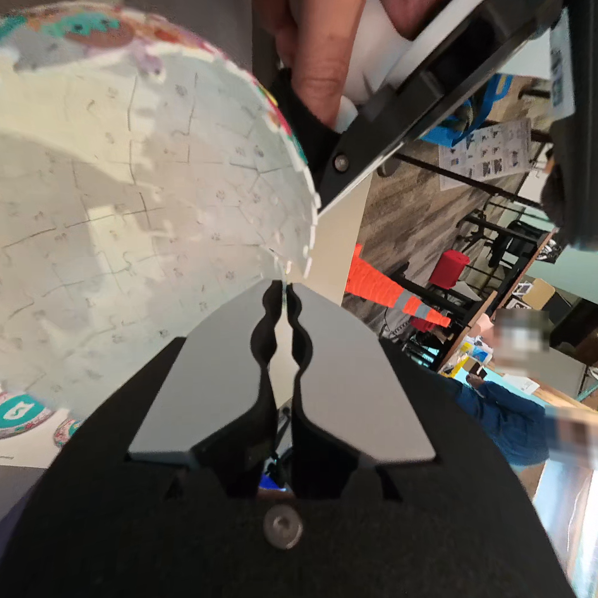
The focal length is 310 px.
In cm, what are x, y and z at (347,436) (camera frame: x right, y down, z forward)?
(1.0, 3.0, 6.6)

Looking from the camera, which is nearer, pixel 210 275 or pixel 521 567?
pixel 521 567

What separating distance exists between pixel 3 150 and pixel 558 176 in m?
0.19

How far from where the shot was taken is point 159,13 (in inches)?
5.71

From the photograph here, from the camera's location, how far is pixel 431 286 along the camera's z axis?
179.71 inches

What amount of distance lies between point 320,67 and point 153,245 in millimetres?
101

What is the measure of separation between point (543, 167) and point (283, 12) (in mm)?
1980

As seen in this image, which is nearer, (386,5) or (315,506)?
(315,506)

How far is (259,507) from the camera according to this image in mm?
49

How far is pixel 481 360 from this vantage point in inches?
91.15

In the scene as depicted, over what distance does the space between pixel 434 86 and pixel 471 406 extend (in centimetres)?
249.6

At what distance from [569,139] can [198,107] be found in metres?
0.12

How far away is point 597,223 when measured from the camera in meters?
0.12

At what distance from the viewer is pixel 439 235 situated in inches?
135.36

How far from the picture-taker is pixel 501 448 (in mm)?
2060

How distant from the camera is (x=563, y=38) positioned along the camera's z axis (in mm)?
107

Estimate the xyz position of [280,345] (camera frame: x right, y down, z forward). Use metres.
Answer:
(-0.026, 0.063, 0.410)

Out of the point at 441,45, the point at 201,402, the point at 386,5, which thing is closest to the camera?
the point at 201,402

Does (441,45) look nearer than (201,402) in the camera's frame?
No

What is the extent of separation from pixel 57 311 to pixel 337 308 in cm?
11.3

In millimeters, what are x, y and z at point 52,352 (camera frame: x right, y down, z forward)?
(-99, 22, 120)

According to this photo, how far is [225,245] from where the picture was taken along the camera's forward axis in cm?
14.9

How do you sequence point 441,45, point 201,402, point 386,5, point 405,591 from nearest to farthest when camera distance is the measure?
point 405,591 < point 201,402 < point 441,45 < point 386,5
